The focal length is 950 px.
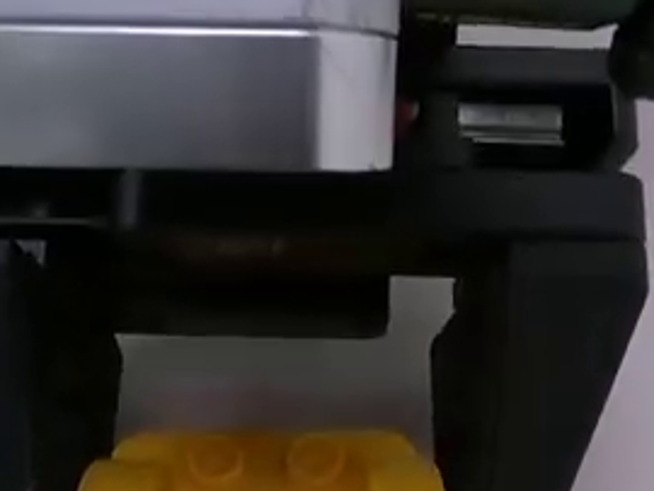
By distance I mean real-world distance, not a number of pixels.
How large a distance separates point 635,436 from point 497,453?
73mm

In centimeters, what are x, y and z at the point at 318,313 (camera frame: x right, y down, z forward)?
(-0.1, 1.2, 16.7)

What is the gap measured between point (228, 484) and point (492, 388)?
48mm

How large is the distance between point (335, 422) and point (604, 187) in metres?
0.09

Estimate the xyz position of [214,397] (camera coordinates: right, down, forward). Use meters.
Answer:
(-0.023, 0.031, 0.189)

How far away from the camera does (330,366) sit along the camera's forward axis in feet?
0.64

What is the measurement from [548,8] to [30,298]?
71 millimetres

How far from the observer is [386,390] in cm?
19.1

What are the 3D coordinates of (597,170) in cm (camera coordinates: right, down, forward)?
(3.6, -1.0, 12.9)

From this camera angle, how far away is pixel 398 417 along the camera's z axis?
0.19 m

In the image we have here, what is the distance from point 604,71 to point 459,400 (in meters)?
0.05

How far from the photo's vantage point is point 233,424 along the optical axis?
0.18m

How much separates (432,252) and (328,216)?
1.6cm

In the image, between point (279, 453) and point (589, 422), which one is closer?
point (589, 422)

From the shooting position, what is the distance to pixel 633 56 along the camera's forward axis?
110 mm

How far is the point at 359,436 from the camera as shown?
0.497 feet

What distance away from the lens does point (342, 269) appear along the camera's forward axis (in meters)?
0.14

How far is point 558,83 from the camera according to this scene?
0.418 ft

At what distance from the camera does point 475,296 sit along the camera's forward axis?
0.13 m
